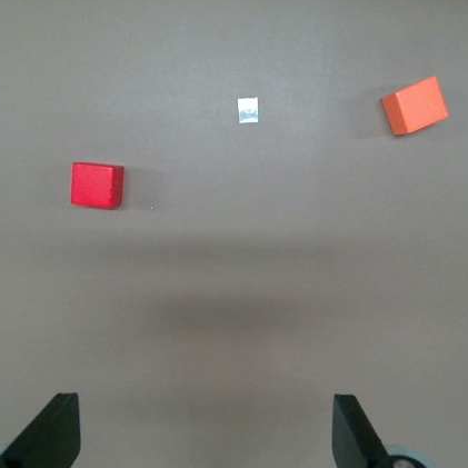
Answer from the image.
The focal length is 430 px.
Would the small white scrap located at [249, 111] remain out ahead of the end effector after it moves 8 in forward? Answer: Yep.
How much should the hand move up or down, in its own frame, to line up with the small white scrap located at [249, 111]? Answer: Up 7.5 in.
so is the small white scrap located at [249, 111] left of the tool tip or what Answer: Nope.
